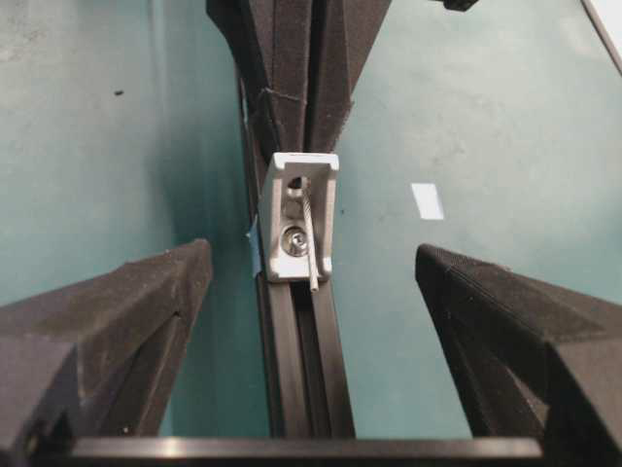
(1) Find the black rail. Give the pixel, then the depth in cm.
Solution: (x=296, y=370), 17.1 centimeters
(2) Depth to the spot at (x=301, y=133), please. I need it in cm. Tell me briefly.
Solution: Roughly 17.9 centimeters.
(3) If I drew a straight line from the spot at (x=397, y=429) to the spot at (x=489, y=283), how long would it be, in cm? Tell me briefly.
Solution: Around 9.8 centimeters, point to point.
